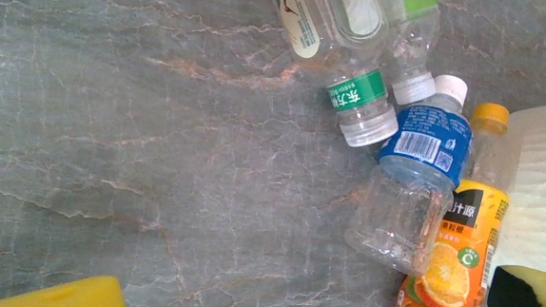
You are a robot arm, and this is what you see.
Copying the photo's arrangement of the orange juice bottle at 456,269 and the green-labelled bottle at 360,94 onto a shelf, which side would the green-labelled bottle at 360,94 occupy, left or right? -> Left
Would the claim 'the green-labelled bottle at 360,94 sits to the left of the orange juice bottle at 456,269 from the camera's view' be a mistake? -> No
